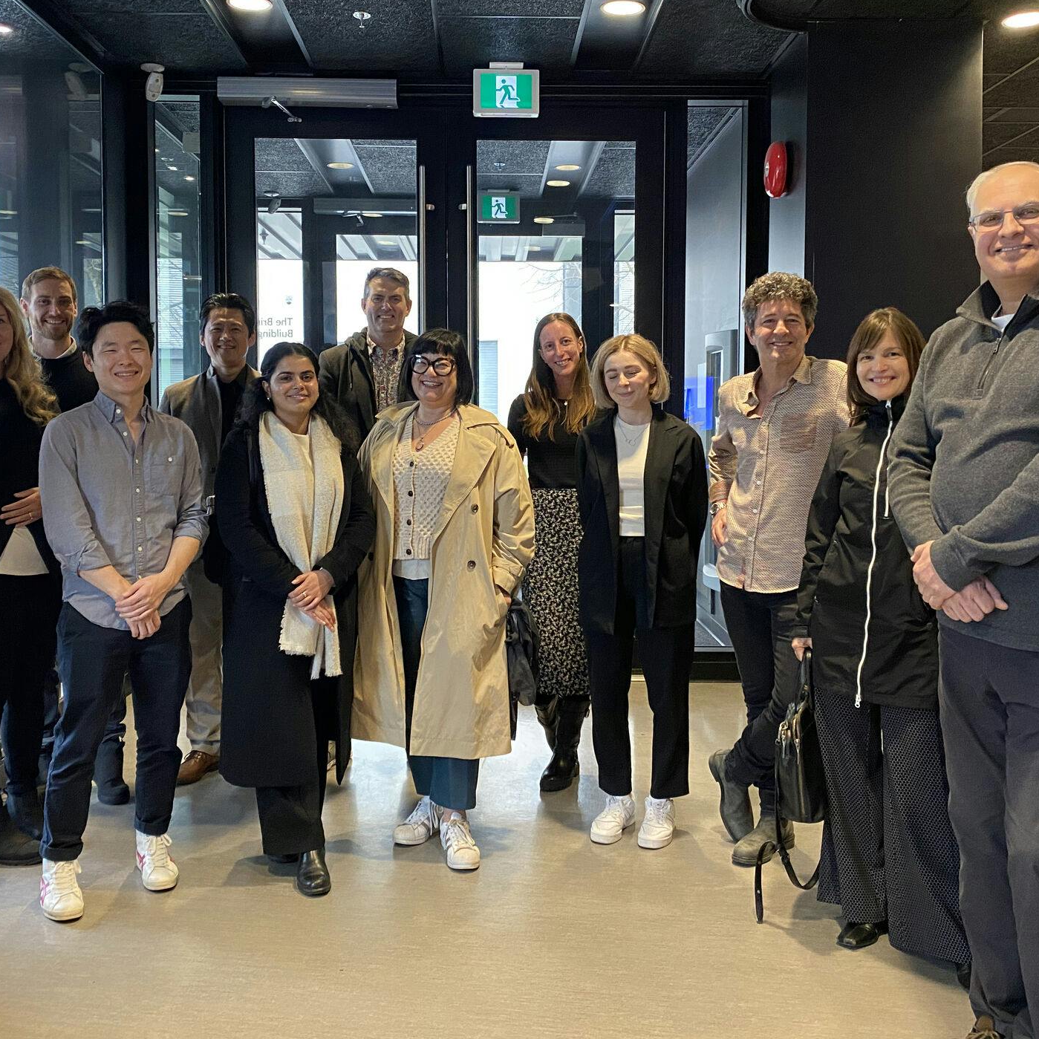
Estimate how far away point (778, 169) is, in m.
4.74
